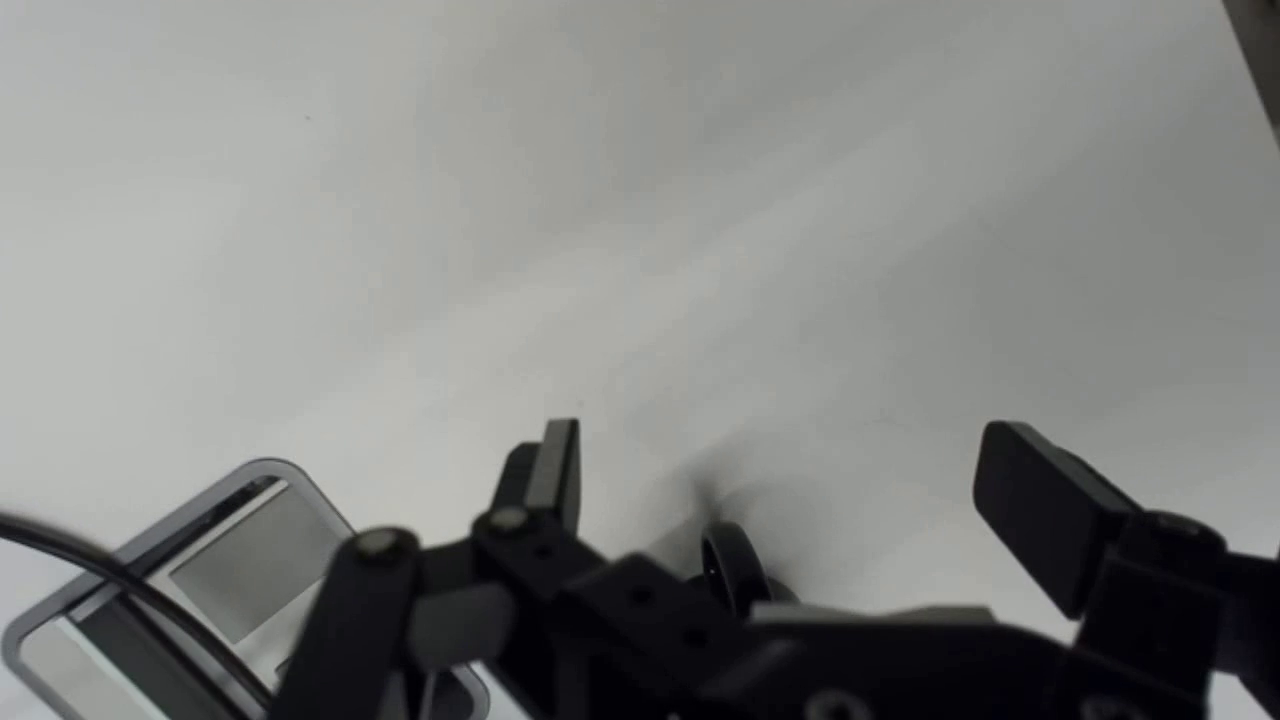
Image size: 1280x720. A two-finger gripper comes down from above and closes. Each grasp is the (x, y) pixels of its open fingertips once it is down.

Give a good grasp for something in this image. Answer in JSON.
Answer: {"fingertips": [[685, 572], [775, 537]]}

